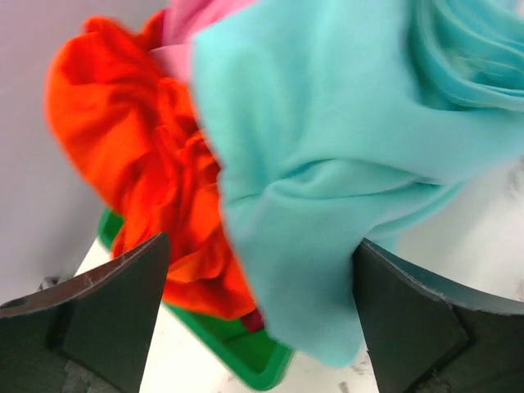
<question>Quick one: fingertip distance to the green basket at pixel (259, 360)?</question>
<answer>about 5 inches</answer>
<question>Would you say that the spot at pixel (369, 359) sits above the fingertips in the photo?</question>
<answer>no</answer>
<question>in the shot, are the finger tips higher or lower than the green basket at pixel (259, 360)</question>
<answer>higher</answer>
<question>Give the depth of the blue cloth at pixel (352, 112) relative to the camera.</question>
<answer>about 5 inches</answer>
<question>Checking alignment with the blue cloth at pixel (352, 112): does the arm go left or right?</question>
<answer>right</answer>
